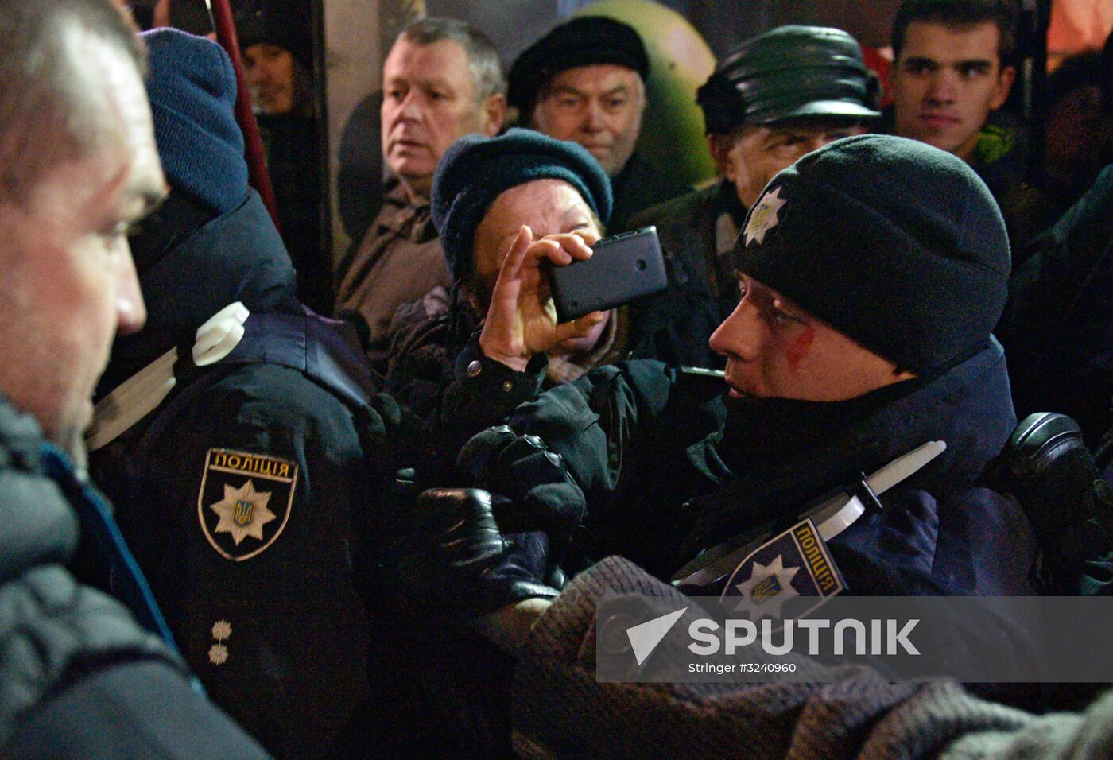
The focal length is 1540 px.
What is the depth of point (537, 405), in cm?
149.0
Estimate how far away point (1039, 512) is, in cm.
130.7
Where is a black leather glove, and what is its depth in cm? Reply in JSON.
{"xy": [472, 556], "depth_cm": 131.5}
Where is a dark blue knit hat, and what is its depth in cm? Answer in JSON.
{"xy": [884, 248], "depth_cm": 130.7}
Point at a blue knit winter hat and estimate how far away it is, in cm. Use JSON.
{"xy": [197, 118], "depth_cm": 140.1}
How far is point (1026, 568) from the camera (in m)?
1.289
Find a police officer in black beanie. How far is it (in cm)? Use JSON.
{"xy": [798, 397], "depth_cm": 136.7}
